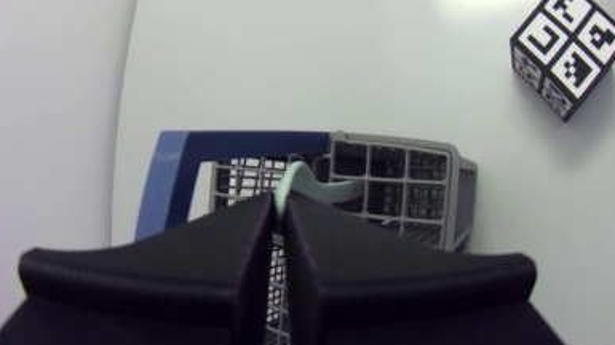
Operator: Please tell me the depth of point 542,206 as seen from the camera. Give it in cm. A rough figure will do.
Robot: 22
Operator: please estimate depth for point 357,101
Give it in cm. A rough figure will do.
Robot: 30
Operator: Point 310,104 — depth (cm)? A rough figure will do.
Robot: 33
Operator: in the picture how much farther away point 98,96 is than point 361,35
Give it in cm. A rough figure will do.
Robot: 21
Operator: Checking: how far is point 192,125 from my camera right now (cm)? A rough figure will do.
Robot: 42
